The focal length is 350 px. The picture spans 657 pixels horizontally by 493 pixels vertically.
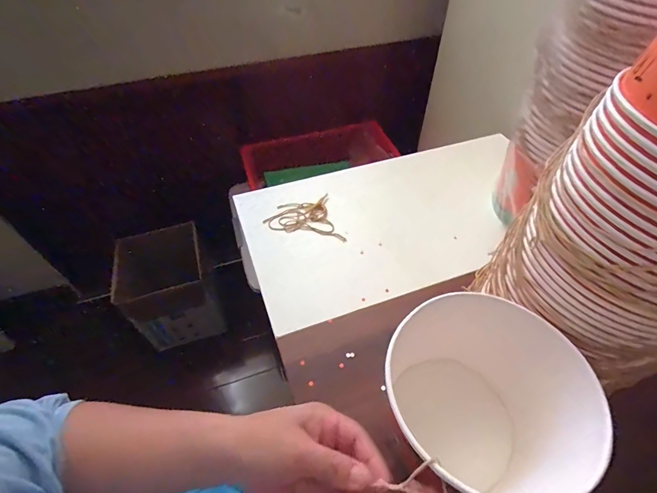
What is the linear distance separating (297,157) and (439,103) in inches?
19.15

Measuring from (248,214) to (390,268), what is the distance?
0.803 feet

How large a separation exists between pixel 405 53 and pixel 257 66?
500mm

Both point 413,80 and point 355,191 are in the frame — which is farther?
point 413,80

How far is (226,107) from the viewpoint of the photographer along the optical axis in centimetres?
91.7

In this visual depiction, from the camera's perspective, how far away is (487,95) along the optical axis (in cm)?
108.2

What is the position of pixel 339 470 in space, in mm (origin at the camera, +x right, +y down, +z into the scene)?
(8, 165, 256)

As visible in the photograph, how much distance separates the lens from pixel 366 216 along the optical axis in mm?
579

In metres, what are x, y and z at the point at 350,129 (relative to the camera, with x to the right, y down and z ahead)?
(0.075, -0.387, 1.152)

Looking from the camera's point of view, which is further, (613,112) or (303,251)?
(303,251)

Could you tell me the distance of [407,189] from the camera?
0.629 m

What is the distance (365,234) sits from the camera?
555 mm

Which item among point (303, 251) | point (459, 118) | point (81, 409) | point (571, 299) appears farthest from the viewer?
point (459, 118)

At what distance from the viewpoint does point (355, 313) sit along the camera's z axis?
0.464 meters

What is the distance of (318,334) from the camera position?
0.442 meters

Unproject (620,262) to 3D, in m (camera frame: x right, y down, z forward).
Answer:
(0.204, 0.011, 0.243)

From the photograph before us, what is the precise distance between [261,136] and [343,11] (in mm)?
443

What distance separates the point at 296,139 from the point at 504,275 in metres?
0.885

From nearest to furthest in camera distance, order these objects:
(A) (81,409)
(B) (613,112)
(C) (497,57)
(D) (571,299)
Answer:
(B) (613,112) < (D) (571,299) < (A) (81,409) < (C) (497,57)

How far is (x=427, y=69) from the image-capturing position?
3.762 feet

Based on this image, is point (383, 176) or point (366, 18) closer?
point (383, 176)

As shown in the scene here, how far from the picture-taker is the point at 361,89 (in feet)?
3.652

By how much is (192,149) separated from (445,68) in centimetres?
78.1
